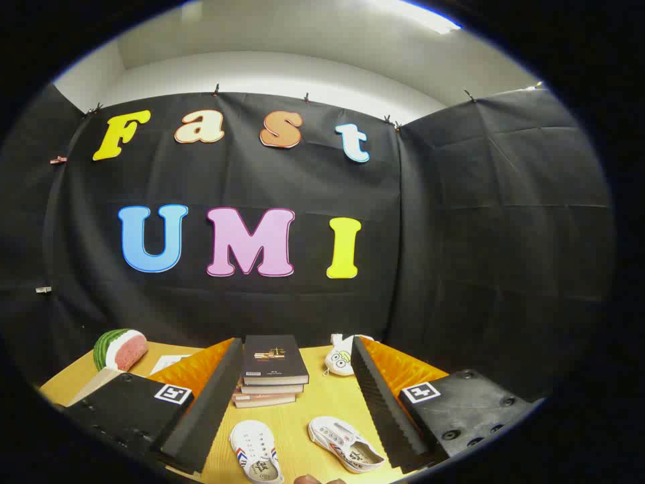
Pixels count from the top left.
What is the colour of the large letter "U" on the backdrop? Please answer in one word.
Blue

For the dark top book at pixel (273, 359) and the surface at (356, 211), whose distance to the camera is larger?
Looking at the dark top book at pixel (273, 359) and the surface at (356, 211), the one further back is the surface at (356, 211).

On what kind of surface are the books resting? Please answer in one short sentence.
The books are resting on a light, wood-coloured tabletop.

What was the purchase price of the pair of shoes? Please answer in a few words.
Cannot be determined from the photo.

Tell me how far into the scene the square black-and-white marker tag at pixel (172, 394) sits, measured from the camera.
The distance from the camera to the square black-and-white marker tag at pixel (172, 394) is 0.052 metres.

